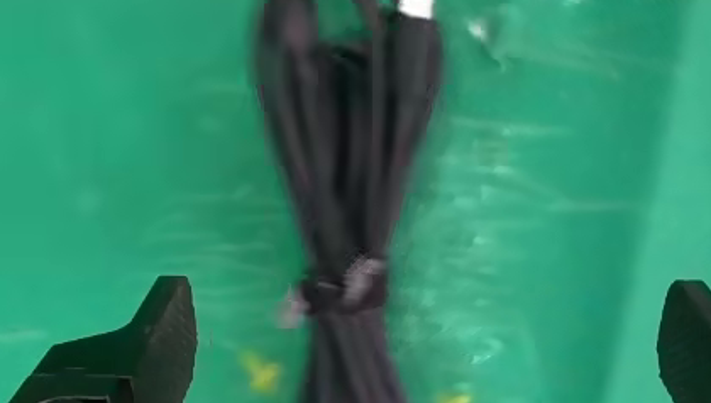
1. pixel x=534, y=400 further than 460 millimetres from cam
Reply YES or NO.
NO
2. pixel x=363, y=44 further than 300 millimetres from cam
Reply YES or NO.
NO
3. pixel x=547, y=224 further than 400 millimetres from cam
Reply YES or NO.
NO
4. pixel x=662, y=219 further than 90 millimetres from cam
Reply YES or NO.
YES
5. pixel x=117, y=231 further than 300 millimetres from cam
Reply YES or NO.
NO
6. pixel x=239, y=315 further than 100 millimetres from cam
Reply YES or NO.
YES
